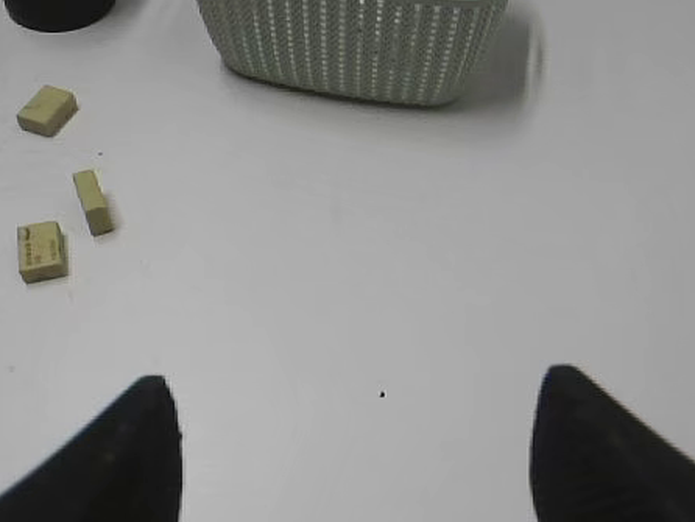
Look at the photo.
- Judge whether the spot at [243, 169] lies more than 0.2 metres away from the camera. (yes/no)
- yes
- How far off is the spot at [519, 204] from the spot at [553, 299]? In m, please. Answer in a sentence.
- It comes to 0.070 metres.
- Can you tell how far the spot at [462, 312] is from the camera? In m, please. Tell me briefly.
- Looks like 0.406 metres.
- Say the depth of the spot at [222, 39]. In m, please. Tell me briefly.
- Somewhere near 0.494 metres.
- Would the spot at [131, 19] be more than 0.4 metres from the camera in this shot? (yes/no)
- yes
- The spot at [524, 362] closer than 0.3 metres to the lens? (yes/no)
- no
- Please determine how far apart the spot at [222, 39] and the spot at [243, 169] are. In m, please. Tell me briefly.
- About 0.091 metres, straight-line.
- Estimate the camera's range to the spot at [519, 204]. In m, please. Tell me briefly.
- 0.456 metres from the camera.
